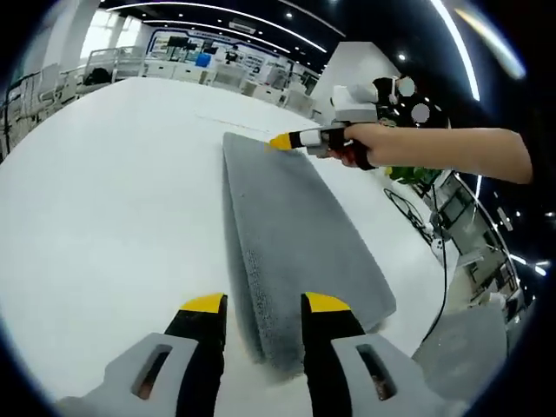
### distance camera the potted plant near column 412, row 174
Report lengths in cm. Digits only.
56

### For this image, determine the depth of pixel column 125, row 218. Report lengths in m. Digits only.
0.13

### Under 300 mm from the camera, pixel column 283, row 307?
Yes

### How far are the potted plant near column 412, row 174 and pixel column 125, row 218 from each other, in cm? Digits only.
83

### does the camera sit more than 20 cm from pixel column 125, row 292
No

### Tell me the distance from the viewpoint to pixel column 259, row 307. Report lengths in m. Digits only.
0.12

